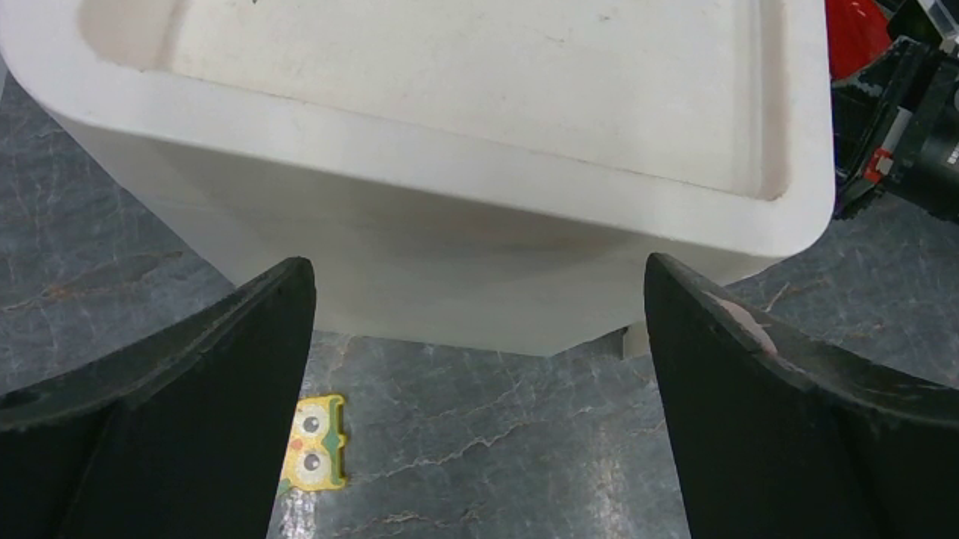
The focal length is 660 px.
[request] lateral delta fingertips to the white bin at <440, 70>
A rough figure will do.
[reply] Left 1 cm.
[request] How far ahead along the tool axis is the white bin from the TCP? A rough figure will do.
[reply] 6 cm.
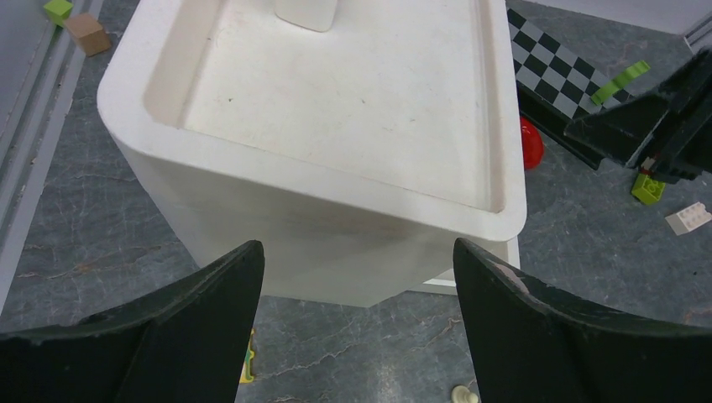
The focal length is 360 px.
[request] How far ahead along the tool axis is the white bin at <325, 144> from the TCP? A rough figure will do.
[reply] 6 cm.
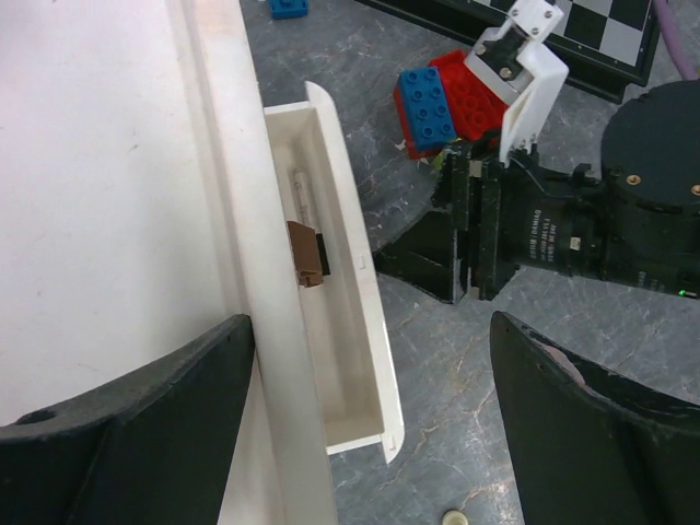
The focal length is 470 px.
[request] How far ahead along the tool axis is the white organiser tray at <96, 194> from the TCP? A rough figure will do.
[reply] 3 cm.
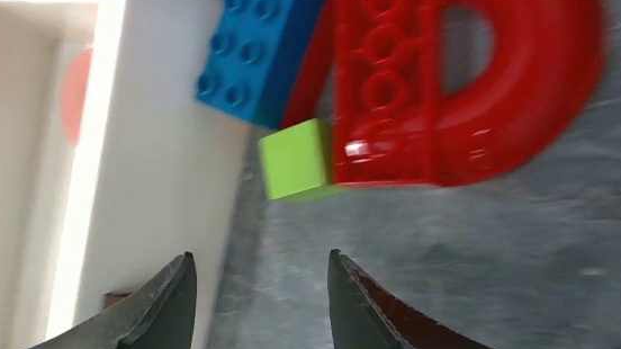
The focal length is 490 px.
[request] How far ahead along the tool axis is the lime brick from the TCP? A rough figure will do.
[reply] 5 cm.
